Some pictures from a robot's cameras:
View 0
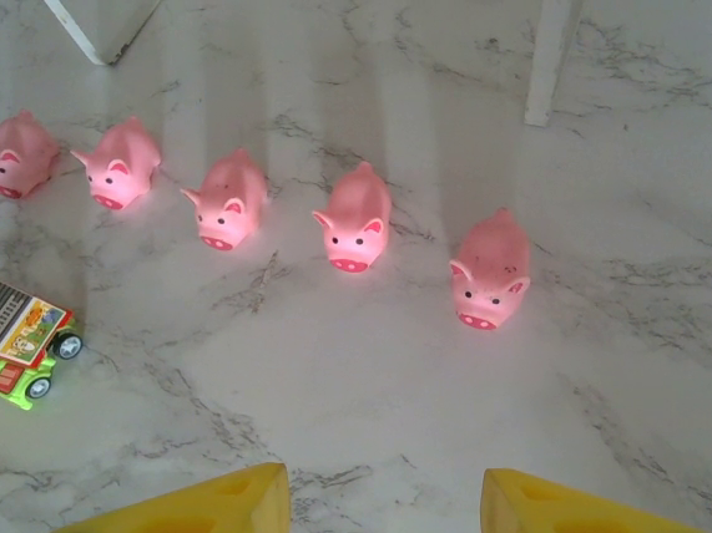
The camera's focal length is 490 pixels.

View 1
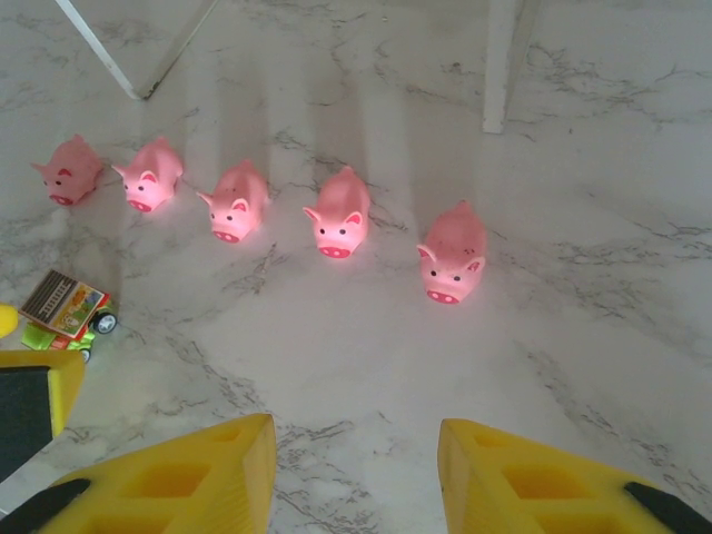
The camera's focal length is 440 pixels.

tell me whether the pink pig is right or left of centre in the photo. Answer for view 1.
left
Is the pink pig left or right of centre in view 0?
right
